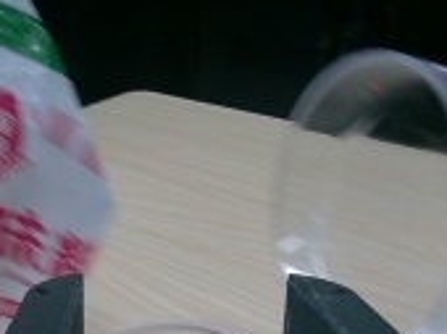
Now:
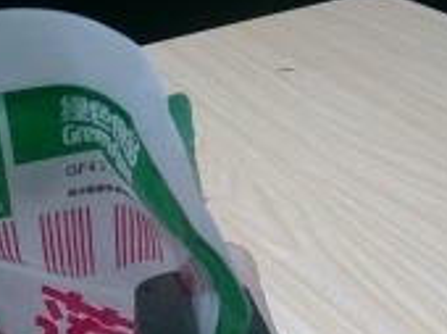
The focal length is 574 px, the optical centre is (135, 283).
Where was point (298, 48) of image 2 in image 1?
hidden
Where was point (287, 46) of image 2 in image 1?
hidden
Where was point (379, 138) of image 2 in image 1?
[138, 193]
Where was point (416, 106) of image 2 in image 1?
[165, 167]
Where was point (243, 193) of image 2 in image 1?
hidden
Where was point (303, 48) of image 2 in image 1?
hidden
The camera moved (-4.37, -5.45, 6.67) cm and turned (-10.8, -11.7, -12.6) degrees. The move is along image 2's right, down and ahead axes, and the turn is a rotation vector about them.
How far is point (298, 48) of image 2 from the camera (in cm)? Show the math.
In image 1: hidden, so can't triangulate
Depth ≈ 51.3 cm
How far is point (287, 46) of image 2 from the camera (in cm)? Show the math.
In image 1: hidden, so can't triangulate
Depth ≈ 52.0 cm
